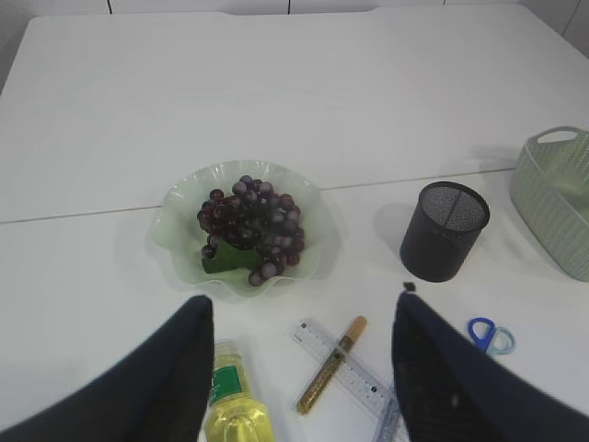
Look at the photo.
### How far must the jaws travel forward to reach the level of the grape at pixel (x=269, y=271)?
About 37.0 centimeters, forward only.

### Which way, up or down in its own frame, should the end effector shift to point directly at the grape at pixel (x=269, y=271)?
Move down.

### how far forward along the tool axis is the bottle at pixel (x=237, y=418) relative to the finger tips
21.3 centimeters in the pointing direction.

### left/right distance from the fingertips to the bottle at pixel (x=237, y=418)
Best guess: 5.5 centimeters left.

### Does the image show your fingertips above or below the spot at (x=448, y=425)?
The fingertips appear above the spot at (x=448, y=425) in the image.

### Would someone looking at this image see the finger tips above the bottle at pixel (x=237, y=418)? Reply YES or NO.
YES.

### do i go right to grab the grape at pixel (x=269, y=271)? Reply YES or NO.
NO

